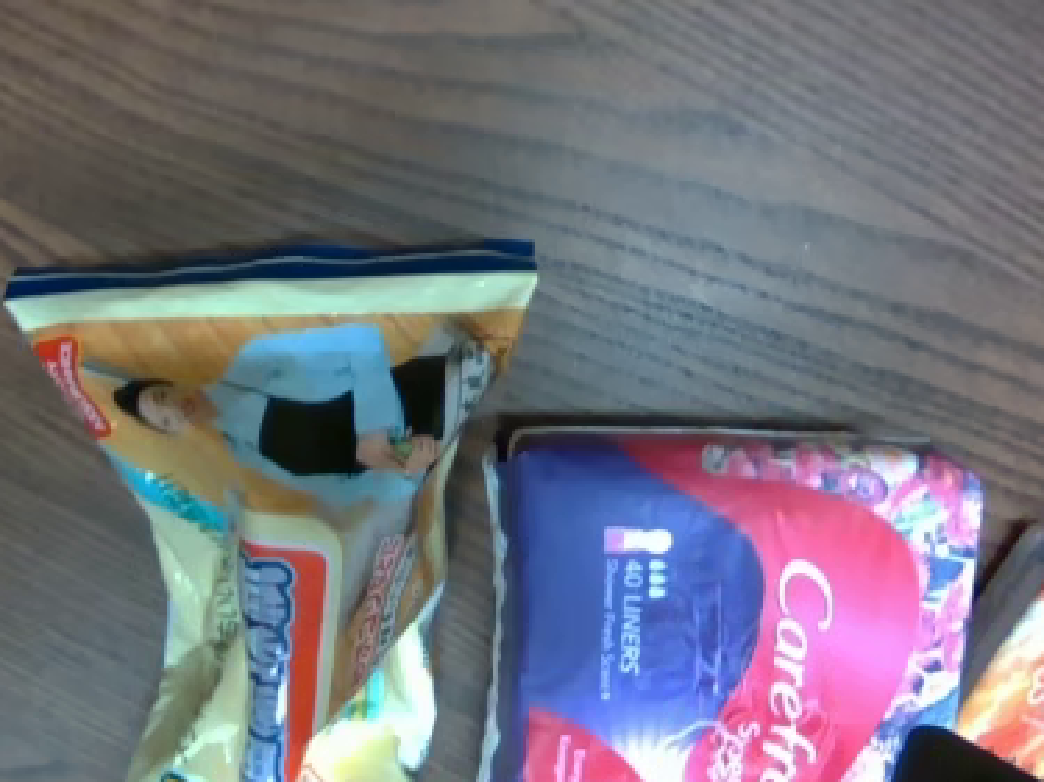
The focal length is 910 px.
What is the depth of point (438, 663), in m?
0.297
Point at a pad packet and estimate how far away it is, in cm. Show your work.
Pixel: (739, 569)
Endpoints: (497, 658), (956, 682)
Size in pixels = √((956 − 497)² + (682 − 658)²) = 460 px
Real size ≈ 11.8 cm
Distance from the camera = focal length × real size / size in pixels = 910 × 11.8 / 460 = 23.3 cm
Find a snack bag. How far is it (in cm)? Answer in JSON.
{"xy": [274, 374], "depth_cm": 21.9}
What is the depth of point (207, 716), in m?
0.251
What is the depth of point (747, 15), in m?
0.257
